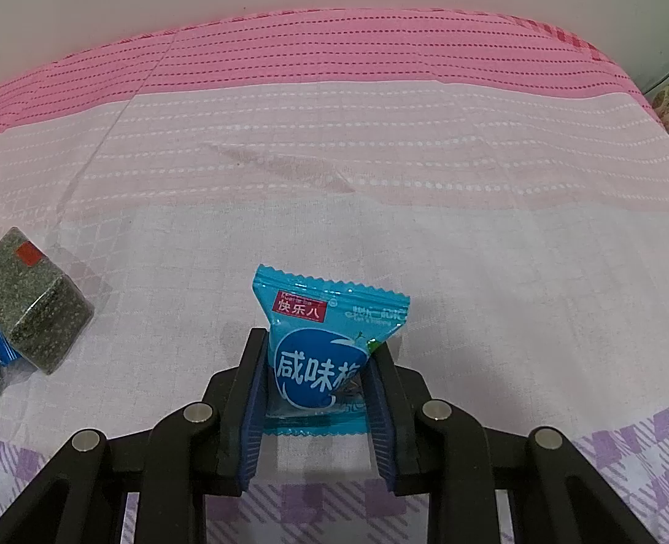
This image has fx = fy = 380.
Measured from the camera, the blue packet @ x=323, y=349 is 4.0 inches away.
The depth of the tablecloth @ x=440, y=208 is 6.8 inches.
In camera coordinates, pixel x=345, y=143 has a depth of 7.9 inches.
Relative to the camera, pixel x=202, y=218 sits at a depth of 6.6 inches.
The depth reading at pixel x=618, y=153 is 8.2 inches.
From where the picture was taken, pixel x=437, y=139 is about 8.0 inches away.
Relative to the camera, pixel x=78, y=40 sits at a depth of 11.8 inches.
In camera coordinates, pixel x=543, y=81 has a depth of 10.3 inches.
